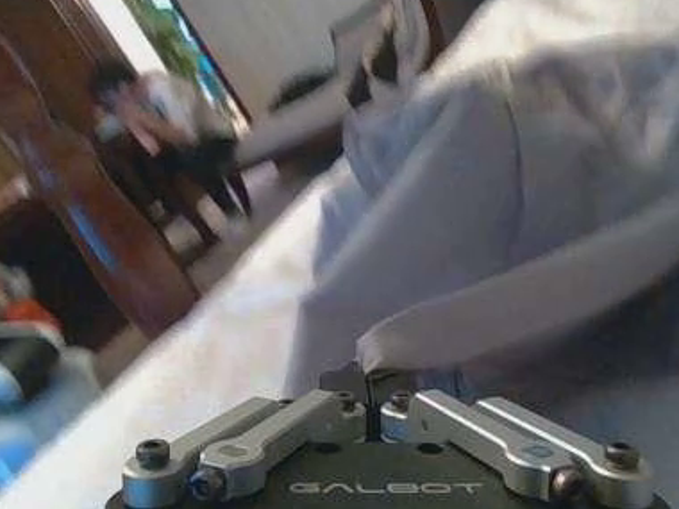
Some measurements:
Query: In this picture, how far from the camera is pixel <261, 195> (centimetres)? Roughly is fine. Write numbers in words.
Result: Four hundred thirty-one centimetres
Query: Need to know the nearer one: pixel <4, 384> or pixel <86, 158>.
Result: Pixel <86, 158>
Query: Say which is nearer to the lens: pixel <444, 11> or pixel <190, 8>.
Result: Pixel <444, 11>
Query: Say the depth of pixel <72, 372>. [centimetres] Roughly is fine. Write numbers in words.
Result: Two hundred forty centimetres
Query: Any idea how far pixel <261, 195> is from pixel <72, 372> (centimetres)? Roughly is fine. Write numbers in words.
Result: Two hundred ten centimetres
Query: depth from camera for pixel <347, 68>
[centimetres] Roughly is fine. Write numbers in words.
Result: Four hundred four centimetres
